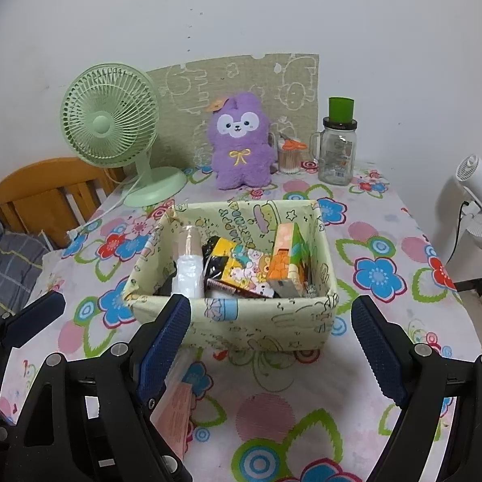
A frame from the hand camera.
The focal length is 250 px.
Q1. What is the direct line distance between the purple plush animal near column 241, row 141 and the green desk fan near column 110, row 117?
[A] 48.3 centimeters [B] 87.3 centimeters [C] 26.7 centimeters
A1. C

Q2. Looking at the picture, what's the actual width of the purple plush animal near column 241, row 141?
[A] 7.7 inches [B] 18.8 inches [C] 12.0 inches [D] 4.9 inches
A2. D

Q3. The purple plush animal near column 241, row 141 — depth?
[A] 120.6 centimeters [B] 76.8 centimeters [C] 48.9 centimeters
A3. C

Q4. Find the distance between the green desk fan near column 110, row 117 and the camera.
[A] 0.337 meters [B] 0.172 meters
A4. A

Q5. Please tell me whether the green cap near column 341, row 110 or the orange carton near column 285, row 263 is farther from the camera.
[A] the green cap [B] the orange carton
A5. A

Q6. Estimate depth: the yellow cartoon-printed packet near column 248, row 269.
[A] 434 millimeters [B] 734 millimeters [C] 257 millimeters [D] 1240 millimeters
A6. C

